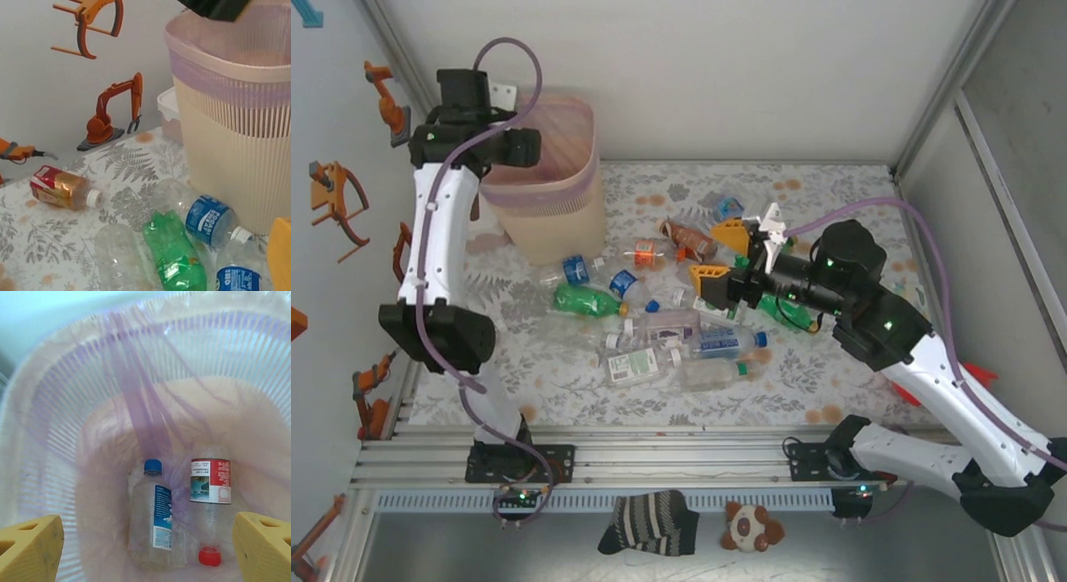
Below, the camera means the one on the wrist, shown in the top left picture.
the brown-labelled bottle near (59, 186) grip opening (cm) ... 6.1
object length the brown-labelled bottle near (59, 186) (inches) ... 5.4
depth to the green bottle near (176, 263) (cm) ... 48.4
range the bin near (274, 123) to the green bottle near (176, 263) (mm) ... 223
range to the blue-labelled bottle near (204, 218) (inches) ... 21.0
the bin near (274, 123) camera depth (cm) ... 43.1
